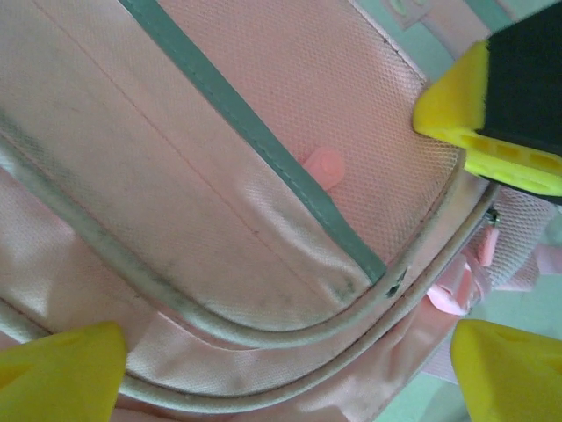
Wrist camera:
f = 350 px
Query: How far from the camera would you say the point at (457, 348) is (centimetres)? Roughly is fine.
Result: 9 cm.
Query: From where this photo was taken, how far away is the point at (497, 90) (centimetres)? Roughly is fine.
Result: 12 cm.
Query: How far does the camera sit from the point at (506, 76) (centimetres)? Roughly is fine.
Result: 11 cm.
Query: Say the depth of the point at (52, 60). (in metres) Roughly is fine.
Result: 0.09 m.
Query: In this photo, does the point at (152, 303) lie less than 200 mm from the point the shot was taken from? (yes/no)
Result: Yes.
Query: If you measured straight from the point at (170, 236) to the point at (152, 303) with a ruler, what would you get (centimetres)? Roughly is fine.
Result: 2 cm.
